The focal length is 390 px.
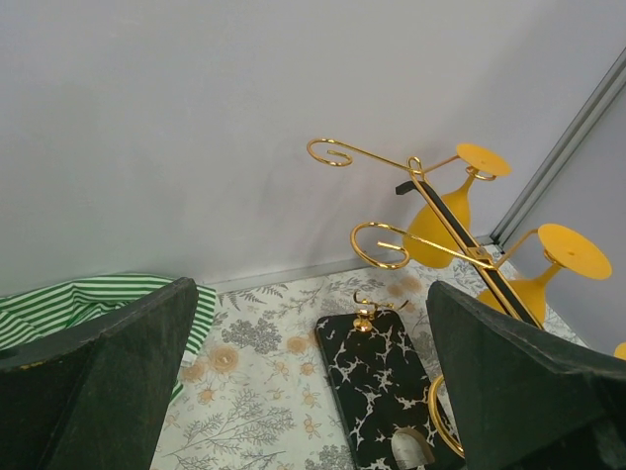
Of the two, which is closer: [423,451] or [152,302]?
[152,302]

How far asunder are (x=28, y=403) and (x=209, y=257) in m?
0.53

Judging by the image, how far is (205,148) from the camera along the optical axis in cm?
44.9

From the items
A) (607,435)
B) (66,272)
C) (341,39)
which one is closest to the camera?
(607,435)

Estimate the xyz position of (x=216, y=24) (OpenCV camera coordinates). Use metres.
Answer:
(-0.091, -0.197, 0.360)

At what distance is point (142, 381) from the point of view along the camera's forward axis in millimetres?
106

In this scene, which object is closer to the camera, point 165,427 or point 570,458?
point 570,458

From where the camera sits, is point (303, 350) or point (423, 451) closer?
point (423, 451)

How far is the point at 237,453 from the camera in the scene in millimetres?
440

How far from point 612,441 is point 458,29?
1.682 feet

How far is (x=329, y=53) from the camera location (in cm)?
42.4

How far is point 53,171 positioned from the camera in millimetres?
399

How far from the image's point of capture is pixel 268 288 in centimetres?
62.5

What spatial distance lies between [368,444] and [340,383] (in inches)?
3.21

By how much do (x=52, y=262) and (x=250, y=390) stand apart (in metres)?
0.30

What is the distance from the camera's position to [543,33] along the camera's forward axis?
0.52 metres

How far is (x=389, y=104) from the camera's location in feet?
1.66

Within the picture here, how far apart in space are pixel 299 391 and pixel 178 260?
0.829 feet

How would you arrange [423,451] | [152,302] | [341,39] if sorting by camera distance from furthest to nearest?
[423,451], [341,39], [152,302]

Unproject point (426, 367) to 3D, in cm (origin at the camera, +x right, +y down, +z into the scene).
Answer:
(17.2, 20.1, 57.6)

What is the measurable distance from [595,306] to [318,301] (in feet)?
1.77

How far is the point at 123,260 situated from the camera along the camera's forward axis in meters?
0.52

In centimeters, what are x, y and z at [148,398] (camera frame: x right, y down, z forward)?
(-4.7, 4.7, 11.0)
